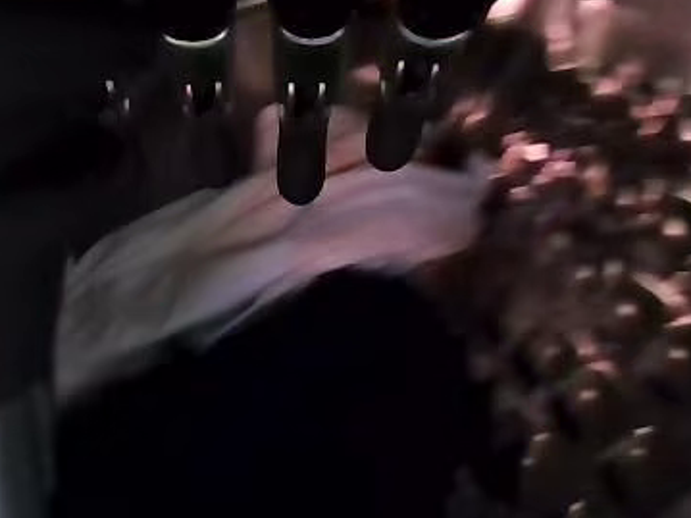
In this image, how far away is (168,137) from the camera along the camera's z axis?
181mm

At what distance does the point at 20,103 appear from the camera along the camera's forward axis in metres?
0.049

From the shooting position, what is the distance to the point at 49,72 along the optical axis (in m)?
0.050

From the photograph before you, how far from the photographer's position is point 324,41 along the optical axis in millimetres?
104

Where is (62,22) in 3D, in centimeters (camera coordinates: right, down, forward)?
(-2.3, -1.9, 4.9)

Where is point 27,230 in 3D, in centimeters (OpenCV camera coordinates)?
(-3.1, -0.3, 5.5)

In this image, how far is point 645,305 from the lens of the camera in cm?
15.0

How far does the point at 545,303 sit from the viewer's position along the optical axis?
0.155m

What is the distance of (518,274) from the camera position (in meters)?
0.161

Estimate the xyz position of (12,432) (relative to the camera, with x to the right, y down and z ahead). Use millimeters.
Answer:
(-40, 21, 66)

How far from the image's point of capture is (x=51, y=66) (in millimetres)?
50

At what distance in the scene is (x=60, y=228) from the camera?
0.190ft
